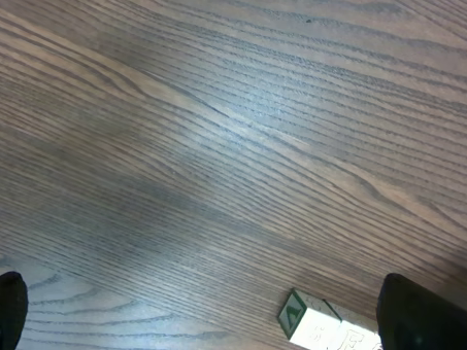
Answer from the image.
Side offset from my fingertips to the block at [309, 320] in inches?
Right by 3.3 in

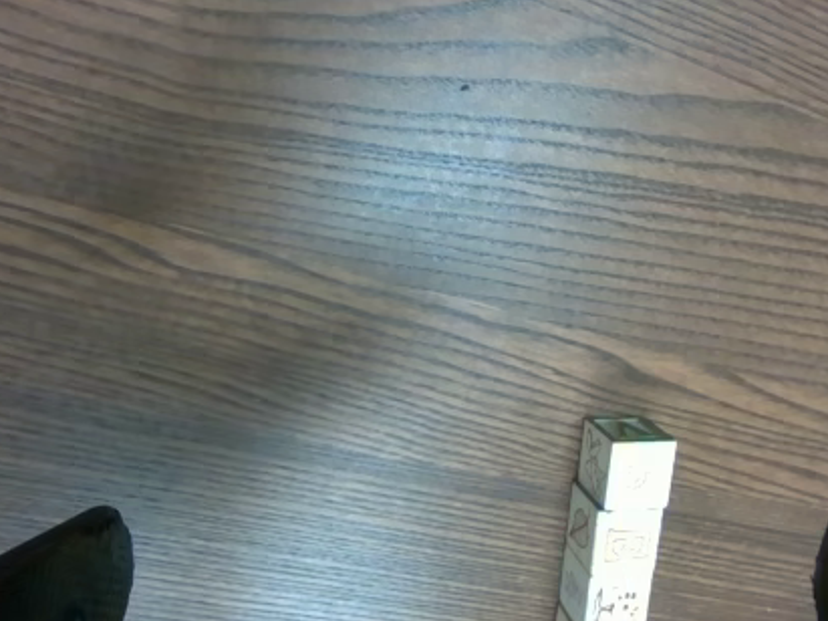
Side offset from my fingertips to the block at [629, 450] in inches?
Right by 2.7 in

